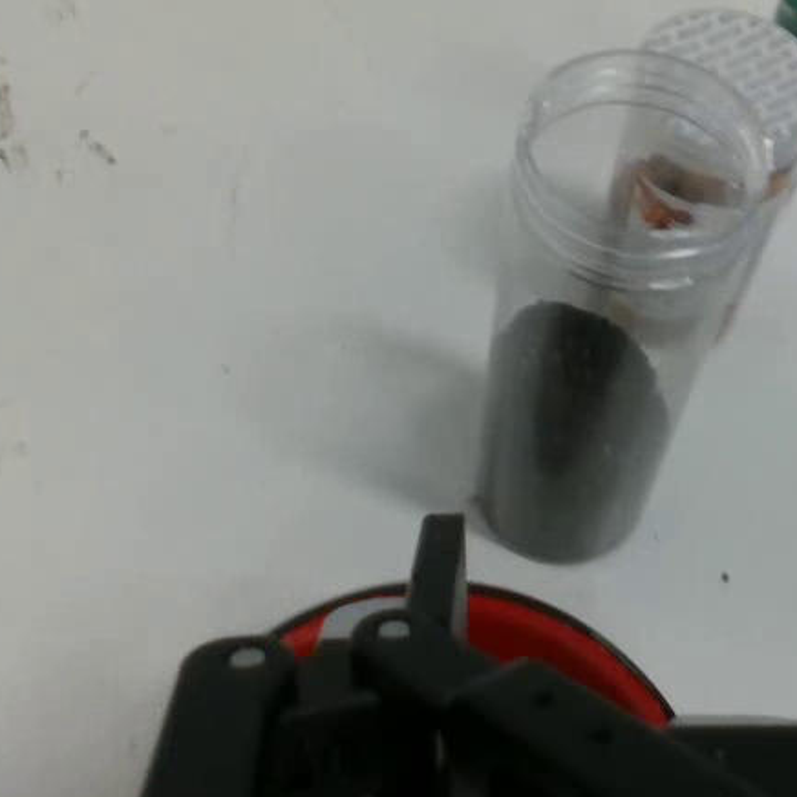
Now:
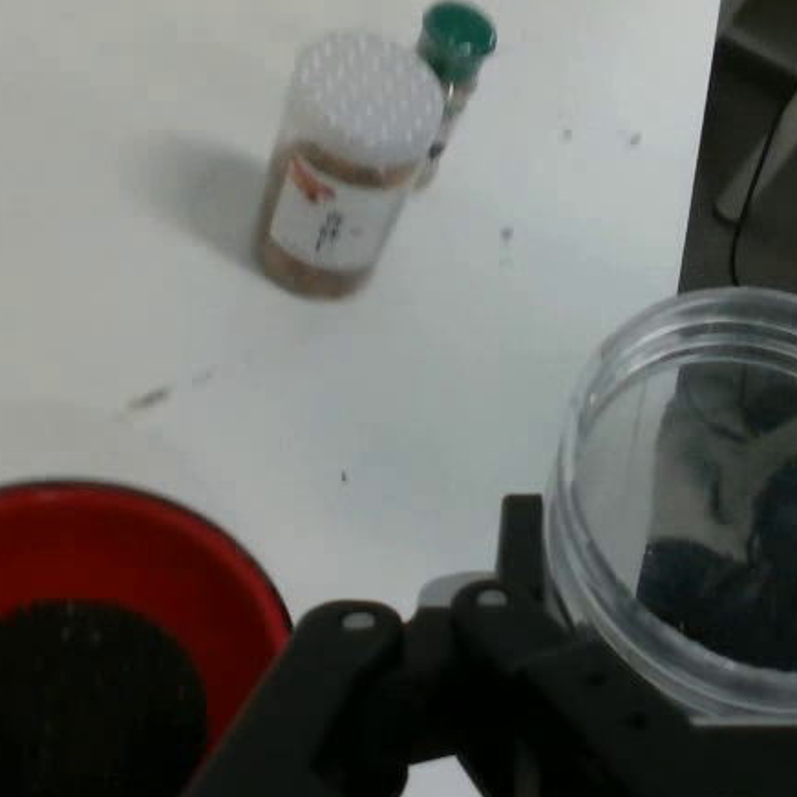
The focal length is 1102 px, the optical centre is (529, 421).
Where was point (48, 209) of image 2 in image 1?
[366, 278]
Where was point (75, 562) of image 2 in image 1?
hidden
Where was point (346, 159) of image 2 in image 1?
[705, 172]
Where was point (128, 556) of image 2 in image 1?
hidden
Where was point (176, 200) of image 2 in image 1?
[501, 251]
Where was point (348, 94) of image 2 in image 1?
[703, 89]
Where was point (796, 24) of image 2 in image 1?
out of view
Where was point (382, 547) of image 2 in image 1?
[783, 661]
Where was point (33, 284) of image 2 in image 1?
[356, 365]
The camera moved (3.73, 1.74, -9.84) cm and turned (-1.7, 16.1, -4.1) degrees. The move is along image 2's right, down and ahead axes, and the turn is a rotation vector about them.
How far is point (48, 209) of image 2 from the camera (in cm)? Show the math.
Match in image 1: (366, 278)
Lens distortion: small
Corrected for the turn = (366, 278) rotated by (1.7, -16.1, 4.1) degrees = (39, 207)
Shift in x = 39 - 48 = -9 px, too small to triangulate
Depth by eye: about 51.2 cm
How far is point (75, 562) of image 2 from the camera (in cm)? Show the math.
Match in image 1: hidden, so can't triangulate
Depth by eye: about 41.0 cm
